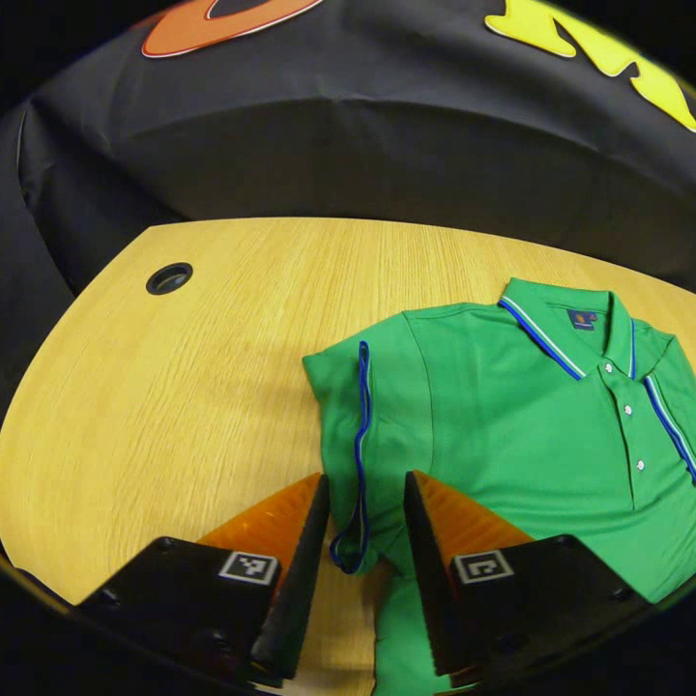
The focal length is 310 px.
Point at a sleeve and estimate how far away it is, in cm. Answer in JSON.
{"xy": [368, 373], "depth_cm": 19.5}
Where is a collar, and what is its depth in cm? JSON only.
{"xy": [540, 303], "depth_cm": 24.4}
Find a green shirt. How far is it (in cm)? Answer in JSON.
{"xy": [536, 402], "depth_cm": 18.7}
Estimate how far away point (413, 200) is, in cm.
31.6
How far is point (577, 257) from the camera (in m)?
0.333
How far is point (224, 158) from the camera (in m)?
0.258
